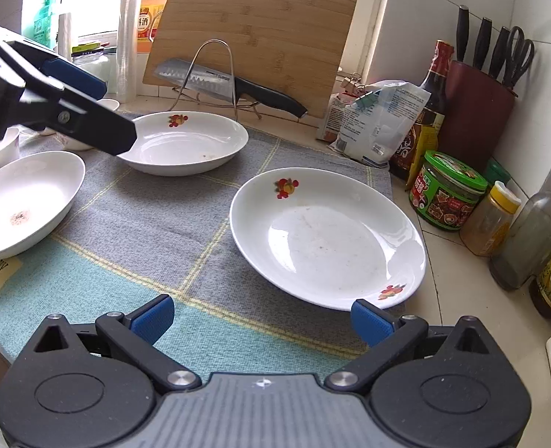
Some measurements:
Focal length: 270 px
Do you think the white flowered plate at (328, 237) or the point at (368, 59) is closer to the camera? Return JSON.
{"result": "white flowered plate at (328, 237)"}

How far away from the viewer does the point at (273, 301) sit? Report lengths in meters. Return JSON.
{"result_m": 0.202}

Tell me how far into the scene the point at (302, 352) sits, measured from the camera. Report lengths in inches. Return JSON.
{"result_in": 6.8}

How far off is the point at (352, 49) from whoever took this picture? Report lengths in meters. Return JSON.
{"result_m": 0.499}

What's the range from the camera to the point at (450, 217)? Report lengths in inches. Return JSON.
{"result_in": 12.4}

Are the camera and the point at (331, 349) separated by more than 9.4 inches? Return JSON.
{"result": false}

